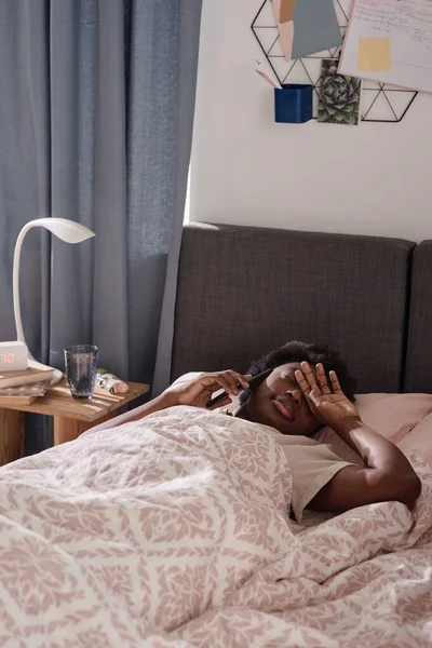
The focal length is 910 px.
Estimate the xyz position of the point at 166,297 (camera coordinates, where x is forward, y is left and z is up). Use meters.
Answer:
(2.72, 0.15, 0.08)

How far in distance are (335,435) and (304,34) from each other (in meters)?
1.18

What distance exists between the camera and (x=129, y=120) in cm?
276

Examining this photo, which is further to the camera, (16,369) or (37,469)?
(16,369)

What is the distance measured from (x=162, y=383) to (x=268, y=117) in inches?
34.2

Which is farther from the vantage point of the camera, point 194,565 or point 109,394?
point 109,394

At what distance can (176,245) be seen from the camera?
2.69 m

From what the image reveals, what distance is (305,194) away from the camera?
2.70m

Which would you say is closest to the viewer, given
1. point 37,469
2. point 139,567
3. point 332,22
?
point 139,567

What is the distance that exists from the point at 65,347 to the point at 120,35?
0.96 meters

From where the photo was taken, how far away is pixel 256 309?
259 centimetres

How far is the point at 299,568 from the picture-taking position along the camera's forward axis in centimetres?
157

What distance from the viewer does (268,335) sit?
8.47 ft

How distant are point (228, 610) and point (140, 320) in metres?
1.52

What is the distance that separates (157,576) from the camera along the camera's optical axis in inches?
56.8

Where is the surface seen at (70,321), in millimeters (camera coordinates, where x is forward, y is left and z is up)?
(2863, 459, 9)

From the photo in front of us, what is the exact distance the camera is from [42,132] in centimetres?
282

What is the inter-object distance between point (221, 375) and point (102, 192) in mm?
834

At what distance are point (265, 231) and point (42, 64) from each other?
34.8 inches

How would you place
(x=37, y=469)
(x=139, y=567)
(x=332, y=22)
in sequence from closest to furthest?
(x=139, y=567) → (x=37, y=469) → (x=332, y=22)

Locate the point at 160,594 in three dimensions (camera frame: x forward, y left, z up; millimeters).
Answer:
(1425, 88, -426)

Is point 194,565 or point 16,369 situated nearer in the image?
point 194,565

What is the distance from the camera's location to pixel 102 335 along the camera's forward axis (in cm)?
283
